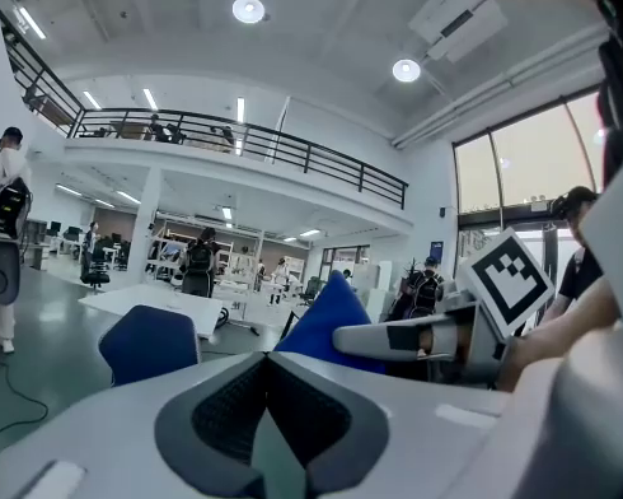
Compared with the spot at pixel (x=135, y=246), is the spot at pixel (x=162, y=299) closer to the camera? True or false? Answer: true
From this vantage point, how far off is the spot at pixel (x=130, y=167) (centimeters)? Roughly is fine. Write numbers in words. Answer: two hundred forty-one centimetres
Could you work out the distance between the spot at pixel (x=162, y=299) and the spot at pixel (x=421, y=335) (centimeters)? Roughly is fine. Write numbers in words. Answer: one hundred twenty-nine centimetres
